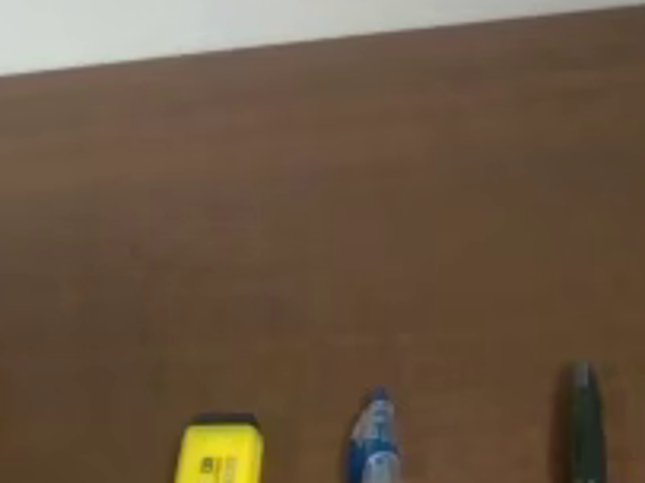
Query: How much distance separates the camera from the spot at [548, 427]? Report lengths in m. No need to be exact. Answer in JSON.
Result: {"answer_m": 0.34}
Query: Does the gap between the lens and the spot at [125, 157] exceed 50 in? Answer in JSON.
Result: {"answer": false}
